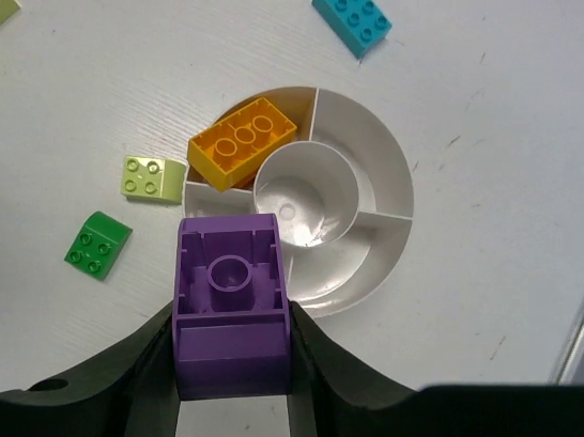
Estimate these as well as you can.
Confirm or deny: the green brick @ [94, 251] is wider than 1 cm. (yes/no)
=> Yes.
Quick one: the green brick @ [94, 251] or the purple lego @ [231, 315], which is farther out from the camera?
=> The green brick.
